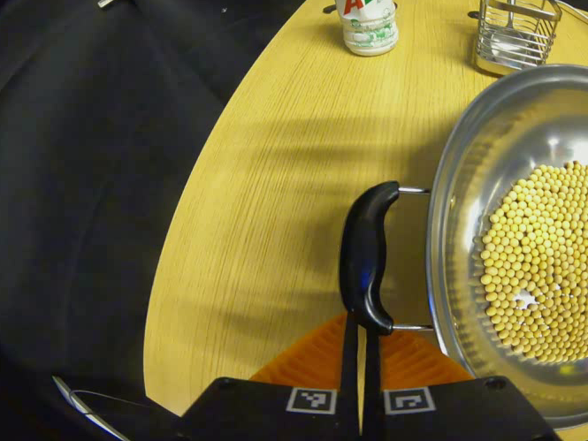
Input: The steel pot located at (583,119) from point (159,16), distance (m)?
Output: 0.740 metres.
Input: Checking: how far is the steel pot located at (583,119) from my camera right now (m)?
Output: 0.114 metres.
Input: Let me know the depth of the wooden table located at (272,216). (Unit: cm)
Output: 21.0 centimetres.
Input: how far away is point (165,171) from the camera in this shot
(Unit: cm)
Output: 59.7 centimetres.
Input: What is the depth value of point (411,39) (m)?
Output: 0.239 metres.
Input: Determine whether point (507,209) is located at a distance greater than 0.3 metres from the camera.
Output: Nope.
